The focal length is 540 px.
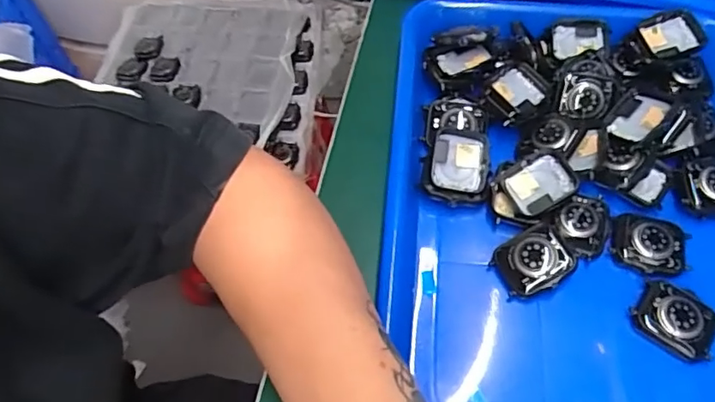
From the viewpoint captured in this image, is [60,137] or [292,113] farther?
[292,113]

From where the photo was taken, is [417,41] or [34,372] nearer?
[34,372]

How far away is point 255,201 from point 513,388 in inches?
7.02

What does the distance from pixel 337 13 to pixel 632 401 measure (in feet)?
4.476

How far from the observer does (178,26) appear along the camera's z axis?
857mm

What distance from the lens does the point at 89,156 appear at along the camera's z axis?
0.276 m

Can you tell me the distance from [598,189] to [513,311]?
0.332 ft

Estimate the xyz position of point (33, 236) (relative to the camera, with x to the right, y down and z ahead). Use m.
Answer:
(-0.155, 0.017, 0.271)

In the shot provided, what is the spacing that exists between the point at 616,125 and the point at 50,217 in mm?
342

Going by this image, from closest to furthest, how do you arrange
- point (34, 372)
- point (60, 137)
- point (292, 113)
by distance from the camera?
point (60, 137) → point (34, 372) → point (292, 113)

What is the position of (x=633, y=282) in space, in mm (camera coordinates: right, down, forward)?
(169, 50, 318)

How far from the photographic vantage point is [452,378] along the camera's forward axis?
0.298 m

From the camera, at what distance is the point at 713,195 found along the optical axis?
1.072 ft

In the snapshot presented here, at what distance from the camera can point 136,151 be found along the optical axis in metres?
0.288

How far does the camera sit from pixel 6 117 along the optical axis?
25.2cm

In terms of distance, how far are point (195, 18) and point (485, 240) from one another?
2.229 ft

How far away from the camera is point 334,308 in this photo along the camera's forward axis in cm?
26.2

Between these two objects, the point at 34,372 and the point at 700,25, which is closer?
the point at 34,372

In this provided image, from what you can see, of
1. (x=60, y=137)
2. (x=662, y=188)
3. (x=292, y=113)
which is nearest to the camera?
(x=60, y=137)

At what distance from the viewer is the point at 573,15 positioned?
1.311 feet

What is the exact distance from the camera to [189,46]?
82.1 cm

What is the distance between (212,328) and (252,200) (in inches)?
34.93

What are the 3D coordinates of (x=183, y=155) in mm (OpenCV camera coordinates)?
(-94, -24, 301)
